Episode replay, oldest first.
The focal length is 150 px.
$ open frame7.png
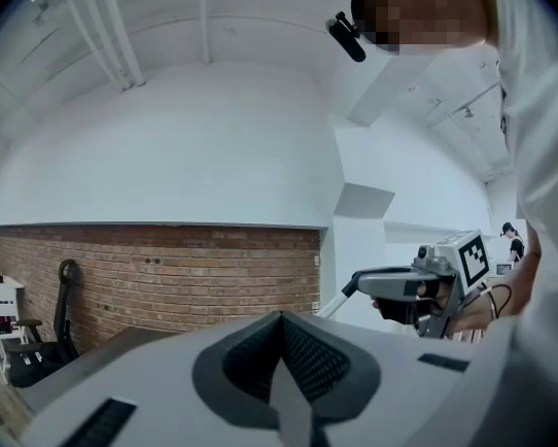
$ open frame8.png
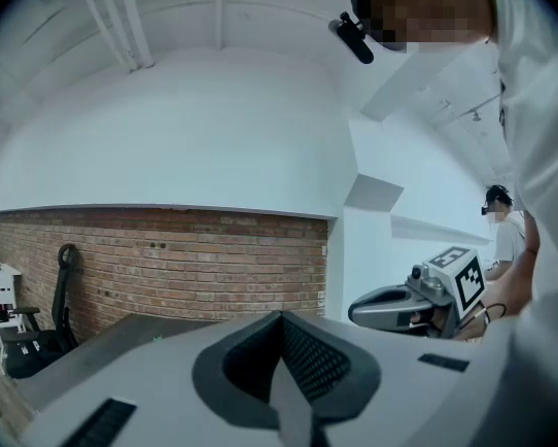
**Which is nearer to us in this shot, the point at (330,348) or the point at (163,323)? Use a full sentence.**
For the point at (330,348) versus the point at (163,323), closer to the camera is the point at (330,348).

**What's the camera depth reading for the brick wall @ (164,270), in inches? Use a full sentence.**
The brick wall @ (164,270) is at a depth of 30.7 in.

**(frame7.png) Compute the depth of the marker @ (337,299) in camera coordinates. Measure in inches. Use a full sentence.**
The camera sees the marker @ (337,299) at a depth of 8.6 in.

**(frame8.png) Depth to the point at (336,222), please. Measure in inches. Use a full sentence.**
Relative to the camera, the point at (336,222) sits at a depth of 36.7 in.

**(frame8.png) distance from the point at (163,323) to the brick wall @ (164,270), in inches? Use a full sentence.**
Going straight from the point at (163,323) to the brick wall @ (164,270) covers 12.3 in.

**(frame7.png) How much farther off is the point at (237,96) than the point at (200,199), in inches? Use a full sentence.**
Measured from the camera, the point at (237,96) sits behind the point at (200,199) by 9.1 in.

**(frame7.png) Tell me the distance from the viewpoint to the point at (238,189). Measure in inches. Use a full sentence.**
The z-distance from the camera to the point at (238,189) is 34.3 in.

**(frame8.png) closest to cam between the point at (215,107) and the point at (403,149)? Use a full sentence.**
From the camera's viewpoint, the closer of the point at (215,107) and the point at (403,149) is the point at (215,107).

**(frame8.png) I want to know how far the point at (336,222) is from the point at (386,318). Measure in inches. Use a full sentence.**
The point at (336,222) and the point at (386,318) sit about 32.3 in from each other.

